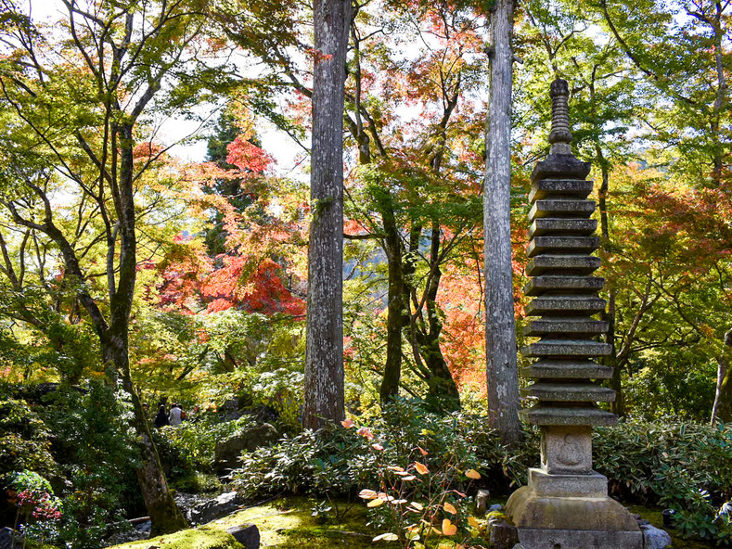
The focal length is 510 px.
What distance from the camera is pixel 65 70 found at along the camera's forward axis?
652cm

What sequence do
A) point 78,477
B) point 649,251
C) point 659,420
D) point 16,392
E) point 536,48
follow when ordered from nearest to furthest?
point 78,477
point 16,392
point 659,420
point 649,251
point 536,48

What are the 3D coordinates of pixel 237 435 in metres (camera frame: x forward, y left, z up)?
(9.40, 2.38, -2.97)

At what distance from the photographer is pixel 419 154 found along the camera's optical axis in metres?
10.6

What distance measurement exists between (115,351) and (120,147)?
2853mm

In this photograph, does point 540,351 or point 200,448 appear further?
point 200,448

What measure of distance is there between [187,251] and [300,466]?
5508mm

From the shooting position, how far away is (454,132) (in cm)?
1012

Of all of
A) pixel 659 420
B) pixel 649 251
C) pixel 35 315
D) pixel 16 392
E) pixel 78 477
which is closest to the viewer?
pixel 78 477

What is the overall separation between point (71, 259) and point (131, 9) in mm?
3188

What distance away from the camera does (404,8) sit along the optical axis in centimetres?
994

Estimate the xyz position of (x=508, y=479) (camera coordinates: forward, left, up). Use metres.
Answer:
(6.12, -1.69, -2.43)

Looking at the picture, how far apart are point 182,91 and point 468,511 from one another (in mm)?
5821

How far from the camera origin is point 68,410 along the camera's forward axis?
4.06 m

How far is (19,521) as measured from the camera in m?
4.90

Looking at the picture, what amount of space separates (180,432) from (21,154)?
204 inches

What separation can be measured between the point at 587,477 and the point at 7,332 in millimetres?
4767

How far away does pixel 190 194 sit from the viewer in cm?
993

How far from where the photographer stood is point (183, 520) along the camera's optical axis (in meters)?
5.62

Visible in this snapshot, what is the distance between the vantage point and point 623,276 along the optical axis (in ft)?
31.5

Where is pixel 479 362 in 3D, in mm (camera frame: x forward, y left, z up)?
(11514, -2517, -1953)

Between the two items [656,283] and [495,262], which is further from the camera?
[656,283]

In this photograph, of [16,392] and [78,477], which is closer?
[78,477]
